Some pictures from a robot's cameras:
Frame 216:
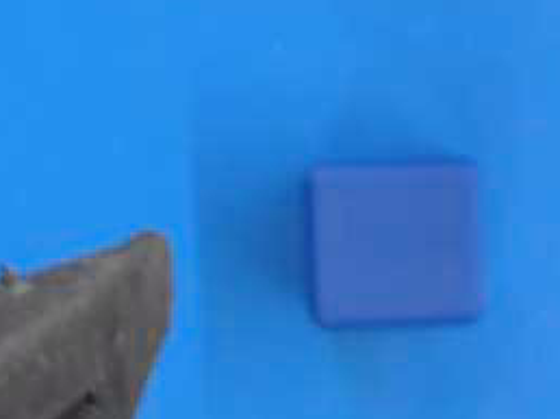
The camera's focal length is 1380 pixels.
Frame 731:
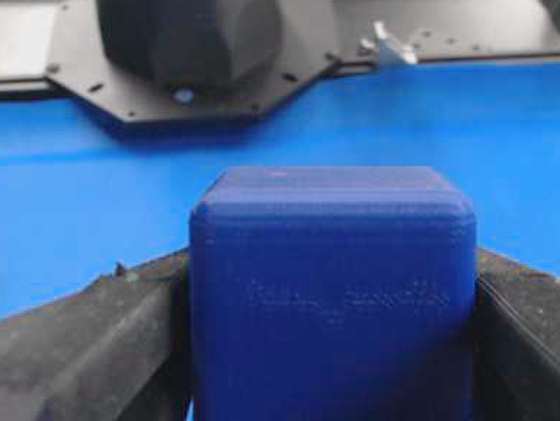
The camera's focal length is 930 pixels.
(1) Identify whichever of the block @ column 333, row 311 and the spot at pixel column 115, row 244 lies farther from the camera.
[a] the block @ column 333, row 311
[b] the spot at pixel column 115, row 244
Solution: b
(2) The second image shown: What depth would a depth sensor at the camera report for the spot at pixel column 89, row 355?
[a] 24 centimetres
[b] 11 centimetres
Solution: b
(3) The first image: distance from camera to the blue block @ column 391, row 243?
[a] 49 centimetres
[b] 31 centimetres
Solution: b
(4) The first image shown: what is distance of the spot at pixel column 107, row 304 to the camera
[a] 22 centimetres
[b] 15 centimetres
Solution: b
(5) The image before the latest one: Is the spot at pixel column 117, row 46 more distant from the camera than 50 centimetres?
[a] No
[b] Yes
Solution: a
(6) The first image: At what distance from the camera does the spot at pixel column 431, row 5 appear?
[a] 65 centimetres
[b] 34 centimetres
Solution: b
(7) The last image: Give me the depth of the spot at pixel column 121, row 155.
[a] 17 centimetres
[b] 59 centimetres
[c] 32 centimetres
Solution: b
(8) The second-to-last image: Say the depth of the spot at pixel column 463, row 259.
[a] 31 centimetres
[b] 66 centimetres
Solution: a
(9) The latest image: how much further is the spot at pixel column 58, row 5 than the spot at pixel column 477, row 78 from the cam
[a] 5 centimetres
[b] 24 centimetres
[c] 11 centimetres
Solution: c
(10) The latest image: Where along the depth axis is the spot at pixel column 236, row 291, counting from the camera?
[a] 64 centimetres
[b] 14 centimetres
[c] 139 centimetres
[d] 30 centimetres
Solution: b
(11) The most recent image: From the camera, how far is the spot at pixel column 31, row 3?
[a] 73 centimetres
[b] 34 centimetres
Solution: a
